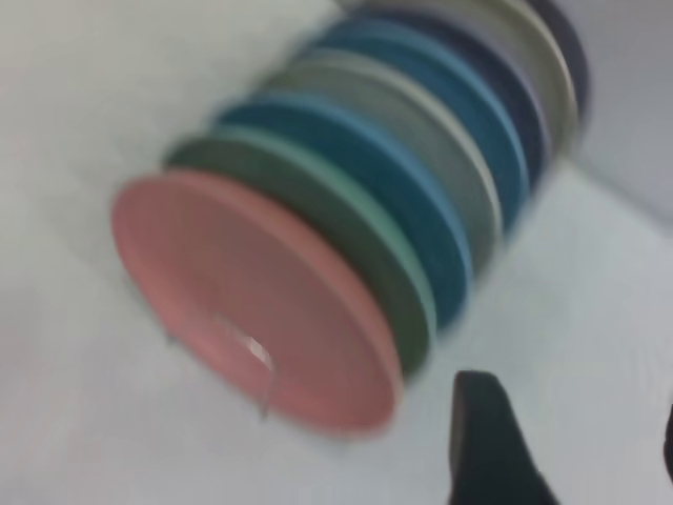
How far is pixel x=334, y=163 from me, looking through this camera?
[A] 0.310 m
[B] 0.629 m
A
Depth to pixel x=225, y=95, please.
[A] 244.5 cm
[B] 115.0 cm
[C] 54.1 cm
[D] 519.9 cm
C
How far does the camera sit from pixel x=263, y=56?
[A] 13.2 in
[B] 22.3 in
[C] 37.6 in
B
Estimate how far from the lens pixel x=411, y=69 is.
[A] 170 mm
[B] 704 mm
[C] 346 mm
C
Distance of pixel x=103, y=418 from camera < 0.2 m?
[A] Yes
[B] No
B
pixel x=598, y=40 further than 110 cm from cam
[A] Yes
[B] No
B
